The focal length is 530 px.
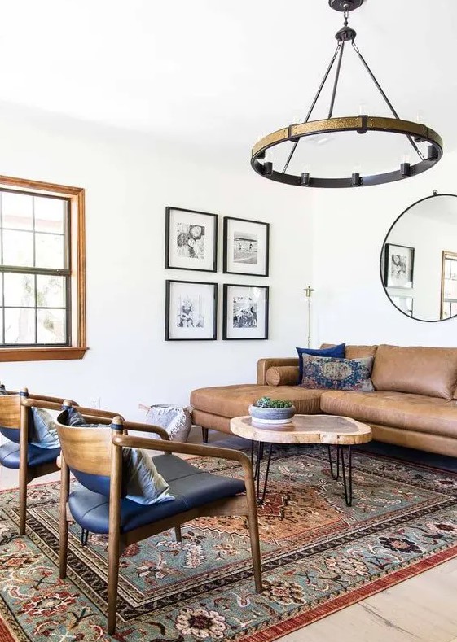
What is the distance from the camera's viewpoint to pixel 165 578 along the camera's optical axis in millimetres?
2152

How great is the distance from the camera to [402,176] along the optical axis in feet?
9.70

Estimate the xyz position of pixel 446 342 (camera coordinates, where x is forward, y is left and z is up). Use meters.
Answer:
(4.85, -2.00, -0.20)

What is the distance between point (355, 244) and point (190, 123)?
92.2 inches

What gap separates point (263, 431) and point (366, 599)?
42.1 inches

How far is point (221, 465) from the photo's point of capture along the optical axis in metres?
3.87

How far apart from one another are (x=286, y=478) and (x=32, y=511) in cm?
160

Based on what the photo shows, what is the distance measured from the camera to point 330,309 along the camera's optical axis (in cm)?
591

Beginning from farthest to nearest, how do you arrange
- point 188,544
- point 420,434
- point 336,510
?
1. point 420,434
2. point 336,510
3. point 188,544

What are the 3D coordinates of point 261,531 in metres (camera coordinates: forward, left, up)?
(2.66, -0.17, -1.06)

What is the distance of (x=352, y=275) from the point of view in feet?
18.6

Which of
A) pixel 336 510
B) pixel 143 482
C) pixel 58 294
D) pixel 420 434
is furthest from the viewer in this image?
pixel 58 294

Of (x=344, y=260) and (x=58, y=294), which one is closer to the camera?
(x=58, y=294)

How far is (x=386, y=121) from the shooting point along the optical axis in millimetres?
2373

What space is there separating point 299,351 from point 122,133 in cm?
247

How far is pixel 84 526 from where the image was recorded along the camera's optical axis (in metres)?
1.89

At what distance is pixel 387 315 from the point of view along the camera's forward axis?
17.5 feet

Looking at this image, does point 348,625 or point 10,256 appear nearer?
point 348,625

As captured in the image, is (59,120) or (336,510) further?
(59,120)

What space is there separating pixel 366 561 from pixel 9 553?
62.5 inches

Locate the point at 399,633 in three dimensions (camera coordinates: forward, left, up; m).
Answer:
(1.79, -0.58, -1.06)

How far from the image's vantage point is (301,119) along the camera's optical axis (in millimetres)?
3984

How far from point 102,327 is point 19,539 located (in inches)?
88.8
